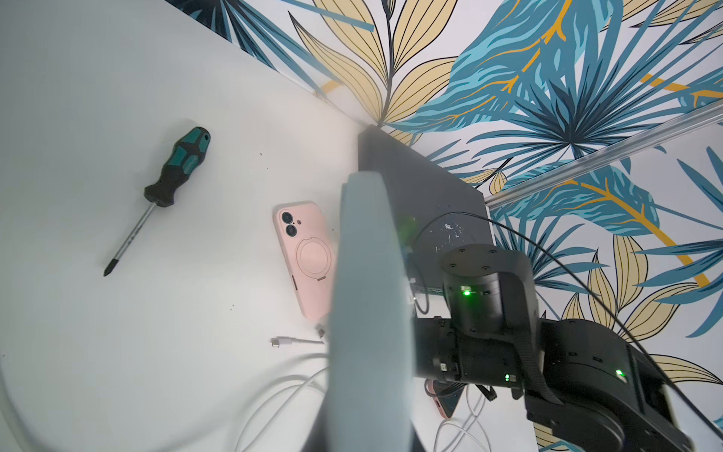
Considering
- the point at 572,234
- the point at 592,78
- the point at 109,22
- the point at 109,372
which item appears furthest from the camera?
the point at 572,234

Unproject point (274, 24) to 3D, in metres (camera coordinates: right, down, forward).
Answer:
(-0.133, -0.289, 0.389)

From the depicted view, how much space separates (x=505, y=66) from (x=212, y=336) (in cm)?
60.5

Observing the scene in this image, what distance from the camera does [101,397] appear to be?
20.5cm

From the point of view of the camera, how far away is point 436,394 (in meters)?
0.440

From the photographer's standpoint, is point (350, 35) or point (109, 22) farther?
point (350, 35)

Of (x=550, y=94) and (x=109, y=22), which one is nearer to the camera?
(x=109, y=22)

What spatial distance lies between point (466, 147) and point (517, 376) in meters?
0.568

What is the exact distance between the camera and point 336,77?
46.9 centimetres

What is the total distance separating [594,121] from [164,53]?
33.15 inches

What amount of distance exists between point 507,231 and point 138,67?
3.118 feet

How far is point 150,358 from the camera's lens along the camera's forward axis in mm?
230

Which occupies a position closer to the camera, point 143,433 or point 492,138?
point 143,433

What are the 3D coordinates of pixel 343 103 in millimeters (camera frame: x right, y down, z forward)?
(-35, -234, 521)

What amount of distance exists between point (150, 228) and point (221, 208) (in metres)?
0.071

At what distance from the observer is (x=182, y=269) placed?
0.871 feet

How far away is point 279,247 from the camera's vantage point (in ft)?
1.126

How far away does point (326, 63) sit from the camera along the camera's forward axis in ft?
1.461

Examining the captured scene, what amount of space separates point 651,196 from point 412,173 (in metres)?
0.591

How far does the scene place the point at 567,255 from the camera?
704 millimetres

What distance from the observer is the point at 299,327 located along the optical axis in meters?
0.328

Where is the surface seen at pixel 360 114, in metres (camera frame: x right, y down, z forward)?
(-0.001, -0.223, 0.546)

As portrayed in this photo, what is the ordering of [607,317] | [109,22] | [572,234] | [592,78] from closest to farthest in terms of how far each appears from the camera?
[109,22] < [592,78] < [607,317] < [572,234]
